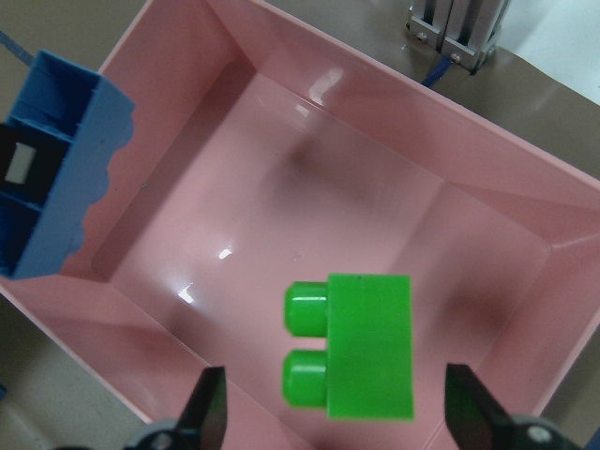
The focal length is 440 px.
1. Which one's nearer, pixel column 158, row 204 or pixel column 530, row 361?
pixel column 530, row 361
2. Where along the depth axis is pixel column 102, row 247, counting from the camera (millimetres)?
365 mm
3. Estimate the camera's range to pixel column 478, row 74. Measure in millimetres.
332 mm
4. camera to pixel column 166, row 393 longer than camera to pixel column 40, row 428? Return a boolean.
false
5. How far back from the lens is pixel column 443, row 43 (millimetres)?
320 mm
6. Could you work out the distance between pixel column 102, row 247 and pixel column 478, row 74 (millimetres)?
332 mm
7. Measure pixel column 158, row 204 to pixel column 40, row 428, straight line. Measure in millimetres.
210 mm
